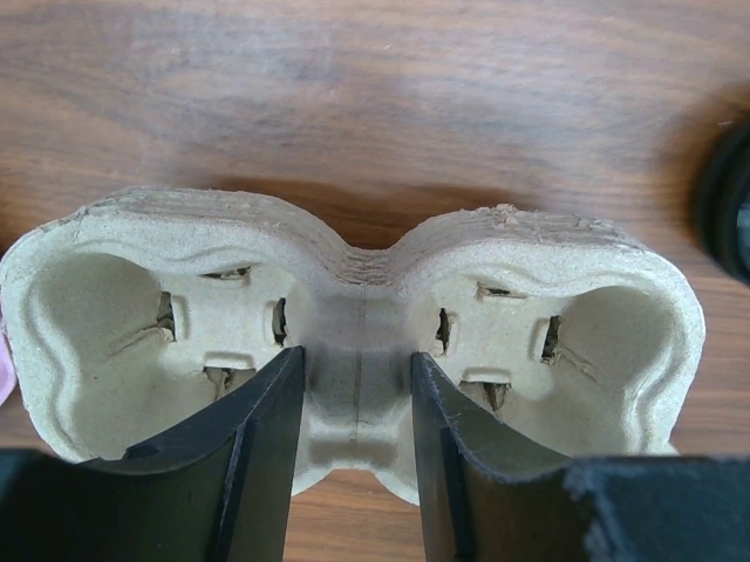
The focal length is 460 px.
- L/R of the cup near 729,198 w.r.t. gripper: right
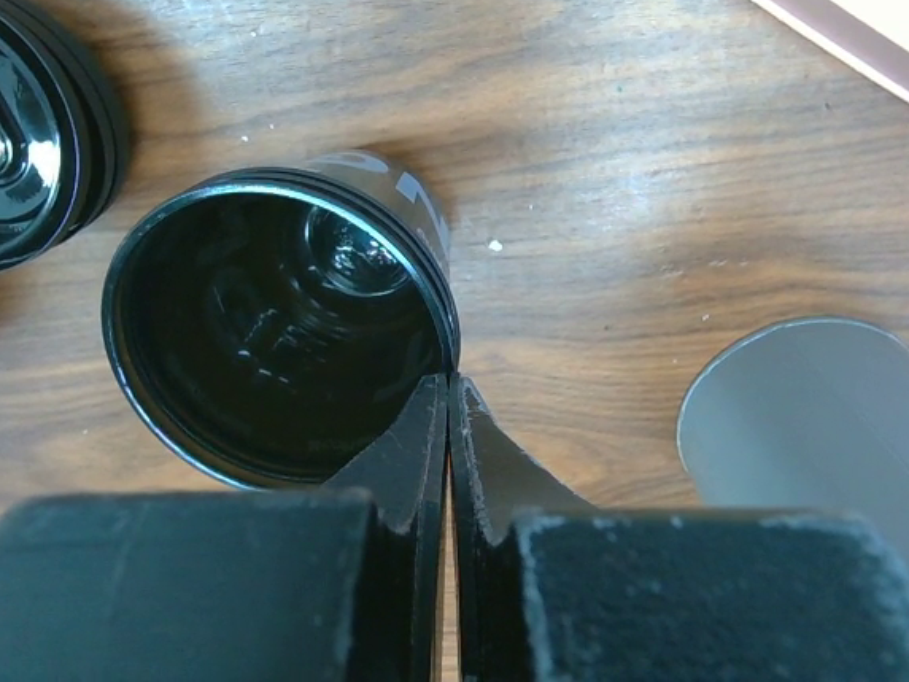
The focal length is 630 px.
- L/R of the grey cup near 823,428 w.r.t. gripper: right
